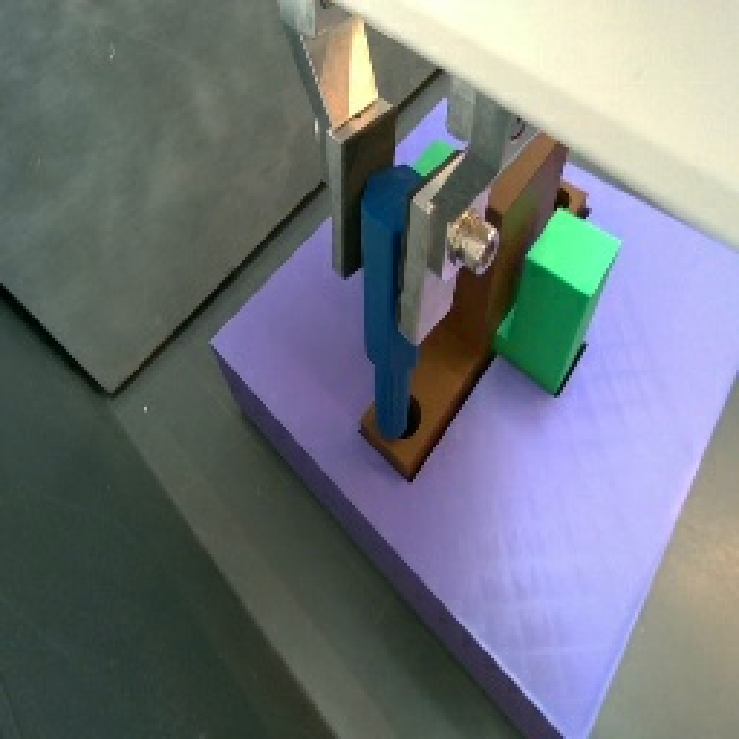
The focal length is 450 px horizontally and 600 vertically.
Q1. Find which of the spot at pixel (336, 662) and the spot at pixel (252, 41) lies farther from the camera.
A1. spot at pixel (252, 41)

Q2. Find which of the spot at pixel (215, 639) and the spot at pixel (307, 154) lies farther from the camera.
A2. spot at pixel (307, 154)

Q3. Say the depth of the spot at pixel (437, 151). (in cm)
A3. 23.3

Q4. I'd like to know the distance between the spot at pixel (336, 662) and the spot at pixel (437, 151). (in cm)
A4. 20.5

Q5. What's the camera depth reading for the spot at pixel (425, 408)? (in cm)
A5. 22.2

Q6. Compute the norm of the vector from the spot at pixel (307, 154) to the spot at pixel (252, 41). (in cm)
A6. 7.7

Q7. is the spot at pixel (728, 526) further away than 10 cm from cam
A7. yep

